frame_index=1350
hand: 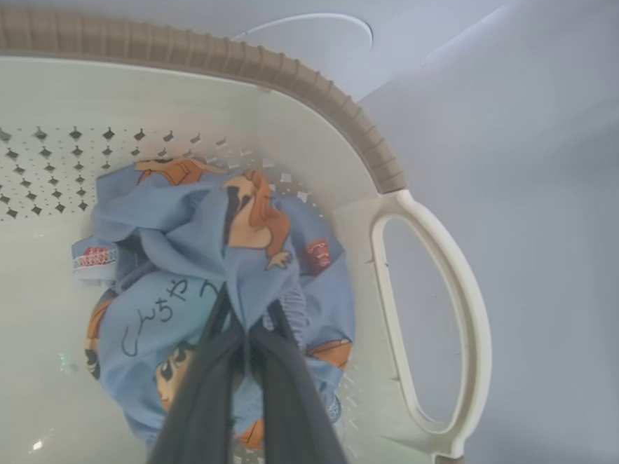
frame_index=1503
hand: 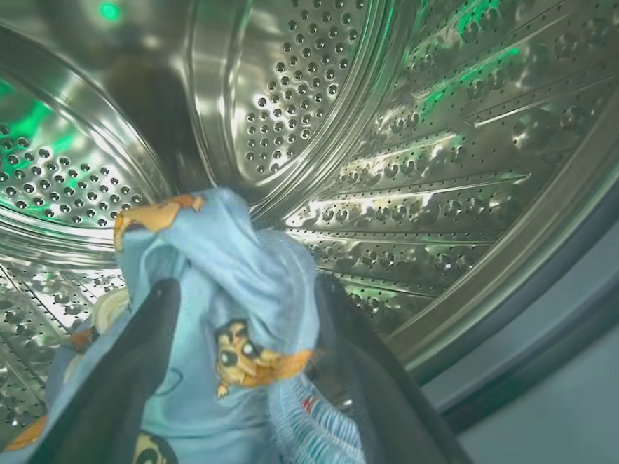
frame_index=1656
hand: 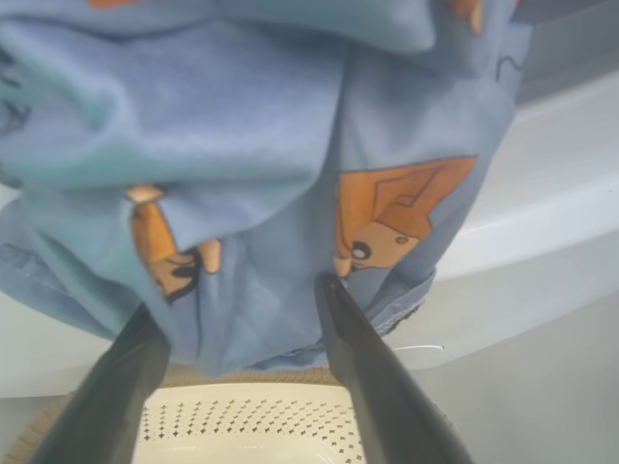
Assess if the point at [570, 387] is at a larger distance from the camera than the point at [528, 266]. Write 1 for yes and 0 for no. 1
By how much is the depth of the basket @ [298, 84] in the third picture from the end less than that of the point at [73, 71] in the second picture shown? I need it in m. 0.126
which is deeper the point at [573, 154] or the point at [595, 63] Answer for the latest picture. point at [573, 154]
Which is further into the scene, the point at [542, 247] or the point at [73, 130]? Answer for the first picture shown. point at [542, 247]
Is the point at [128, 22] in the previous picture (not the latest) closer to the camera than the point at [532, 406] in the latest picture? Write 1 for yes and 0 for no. 1
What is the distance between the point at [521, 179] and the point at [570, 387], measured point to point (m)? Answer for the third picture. 0.518
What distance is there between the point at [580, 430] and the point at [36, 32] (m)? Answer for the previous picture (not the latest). 0.389
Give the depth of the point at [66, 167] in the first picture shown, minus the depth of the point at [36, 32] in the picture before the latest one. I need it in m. -0.101
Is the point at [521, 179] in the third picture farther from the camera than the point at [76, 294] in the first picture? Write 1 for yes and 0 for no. 0
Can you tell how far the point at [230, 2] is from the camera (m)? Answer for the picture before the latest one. 0.275
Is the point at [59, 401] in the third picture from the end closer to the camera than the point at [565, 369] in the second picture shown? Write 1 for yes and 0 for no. 0
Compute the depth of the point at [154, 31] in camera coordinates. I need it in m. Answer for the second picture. 0.267
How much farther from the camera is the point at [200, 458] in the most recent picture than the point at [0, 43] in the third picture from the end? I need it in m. 0.217
